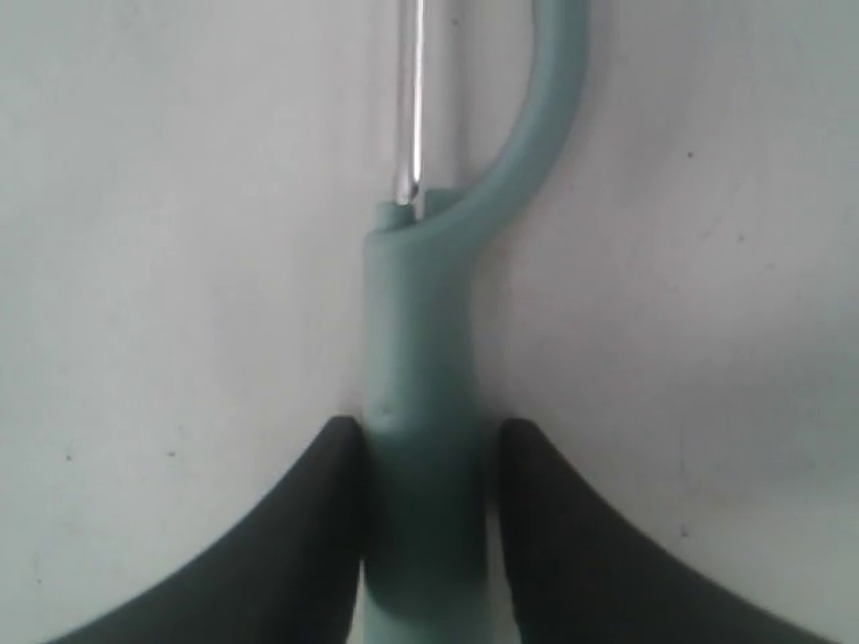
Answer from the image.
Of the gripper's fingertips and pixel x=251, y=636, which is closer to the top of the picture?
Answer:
The gripper's fingertips.
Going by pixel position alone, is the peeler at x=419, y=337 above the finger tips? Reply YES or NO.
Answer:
YES.
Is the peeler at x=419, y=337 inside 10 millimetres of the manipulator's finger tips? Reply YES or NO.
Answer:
NO.
